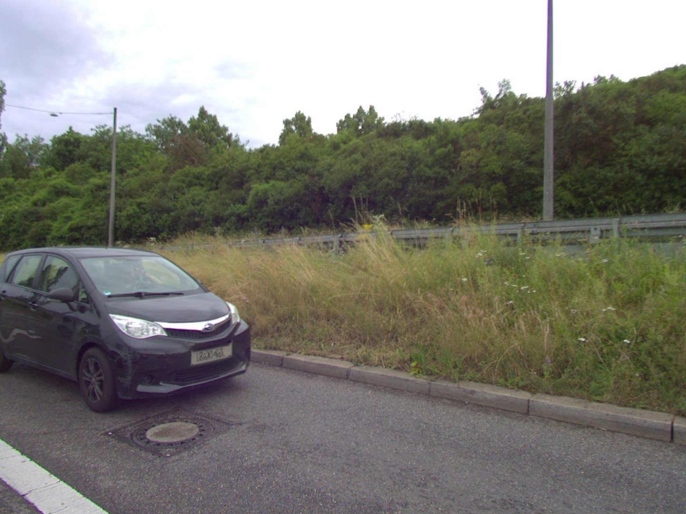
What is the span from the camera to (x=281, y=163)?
34.1m

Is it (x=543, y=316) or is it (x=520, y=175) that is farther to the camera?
(x=520, y=175)

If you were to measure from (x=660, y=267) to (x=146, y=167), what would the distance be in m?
50.5

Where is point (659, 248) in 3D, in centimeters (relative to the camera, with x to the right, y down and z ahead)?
(371, -11, 609)

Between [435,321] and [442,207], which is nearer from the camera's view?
[435,321]

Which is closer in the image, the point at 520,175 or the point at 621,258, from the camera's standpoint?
the point at 621,258

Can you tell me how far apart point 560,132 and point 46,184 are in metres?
56.2

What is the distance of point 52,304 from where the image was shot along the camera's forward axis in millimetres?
4681

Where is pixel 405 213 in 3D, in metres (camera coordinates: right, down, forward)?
(3.23, -2.23, 25.65)

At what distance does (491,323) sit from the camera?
5552 mm

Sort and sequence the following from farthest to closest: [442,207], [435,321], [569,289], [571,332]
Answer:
[442,207]
[569,289]
[435,321]
[571,332]

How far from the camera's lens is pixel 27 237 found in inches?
1681

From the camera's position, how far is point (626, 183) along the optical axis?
20.2 m

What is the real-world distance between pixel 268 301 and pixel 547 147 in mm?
16551

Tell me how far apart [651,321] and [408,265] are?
122 inches

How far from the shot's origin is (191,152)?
41097mm

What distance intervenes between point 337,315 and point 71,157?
7335 centimetres

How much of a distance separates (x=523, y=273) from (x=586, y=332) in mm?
2110

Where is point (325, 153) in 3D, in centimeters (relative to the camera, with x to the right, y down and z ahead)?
(-135, -740, 3516)

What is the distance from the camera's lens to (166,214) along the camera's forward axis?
112 feet

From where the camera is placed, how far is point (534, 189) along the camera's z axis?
22405 millimetres

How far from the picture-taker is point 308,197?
29351mm

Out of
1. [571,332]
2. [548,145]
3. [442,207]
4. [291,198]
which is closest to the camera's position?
[571,332]
